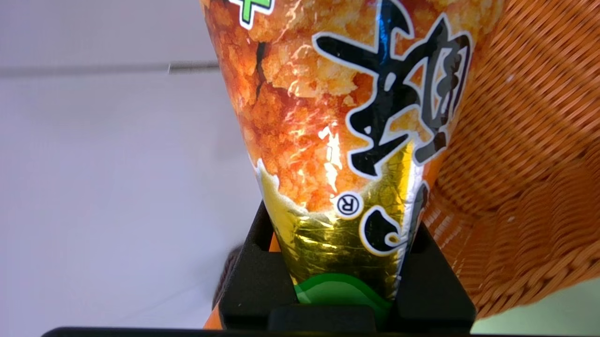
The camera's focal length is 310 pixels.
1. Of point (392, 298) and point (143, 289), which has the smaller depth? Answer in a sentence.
Point (392, 298) is nearer.
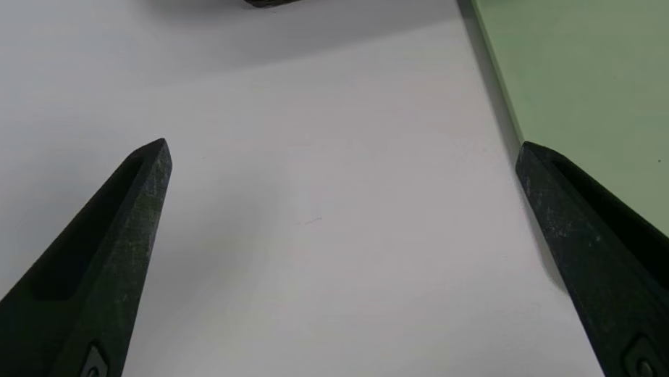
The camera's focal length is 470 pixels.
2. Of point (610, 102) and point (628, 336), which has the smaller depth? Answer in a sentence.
Point (628, 336) is nearer.
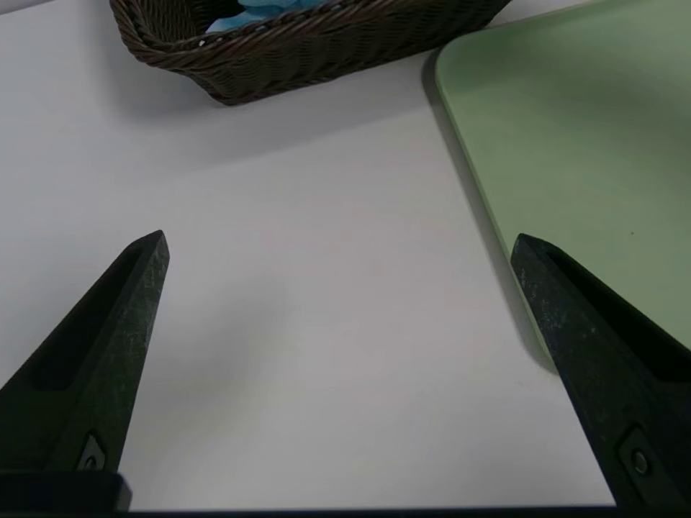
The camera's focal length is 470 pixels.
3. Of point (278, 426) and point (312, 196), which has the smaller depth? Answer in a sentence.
Point (278, 426) is nearer.
